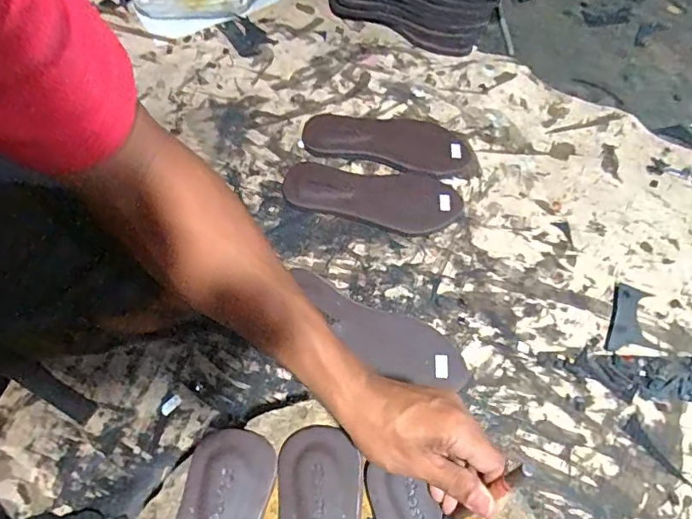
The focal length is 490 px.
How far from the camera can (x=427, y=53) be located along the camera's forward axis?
31.07 inches

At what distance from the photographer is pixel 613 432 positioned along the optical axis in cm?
50.4

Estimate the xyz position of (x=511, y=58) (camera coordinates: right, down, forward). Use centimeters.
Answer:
(25.6, -30.8, 76.8)

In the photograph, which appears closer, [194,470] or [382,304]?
[194,470]

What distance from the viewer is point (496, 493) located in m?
0.342

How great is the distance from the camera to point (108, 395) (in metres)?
0.523

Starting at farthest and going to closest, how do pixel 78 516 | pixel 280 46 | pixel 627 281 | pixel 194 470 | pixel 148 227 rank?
pixel 280 46 > pixel 627 281 > pixel 78 516 > pixel 194 470 > pixel 148 227

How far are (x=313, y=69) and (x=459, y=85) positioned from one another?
225mm

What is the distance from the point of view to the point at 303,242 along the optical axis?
624mm

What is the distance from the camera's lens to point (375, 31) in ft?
2.712

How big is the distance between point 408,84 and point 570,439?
0.542m

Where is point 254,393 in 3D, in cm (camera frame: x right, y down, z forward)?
(-9.9, 14.7, 52.2)

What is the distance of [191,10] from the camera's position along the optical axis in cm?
80.5

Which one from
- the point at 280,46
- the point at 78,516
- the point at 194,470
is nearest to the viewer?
the point at 194,470

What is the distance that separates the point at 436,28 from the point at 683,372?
603 millimetres

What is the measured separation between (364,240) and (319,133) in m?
0.180

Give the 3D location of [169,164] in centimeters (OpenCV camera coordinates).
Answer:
(-11.7, -6.2, 32.8)

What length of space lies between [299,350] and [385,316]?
0.696 ft

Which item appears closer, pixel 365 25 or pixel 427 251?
pixel 427 251

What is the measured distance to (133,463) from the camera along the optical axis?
0.480m

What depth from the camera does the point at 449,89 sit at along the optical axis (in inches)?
29.50

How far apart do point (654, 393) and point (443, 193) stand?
0.338 metres
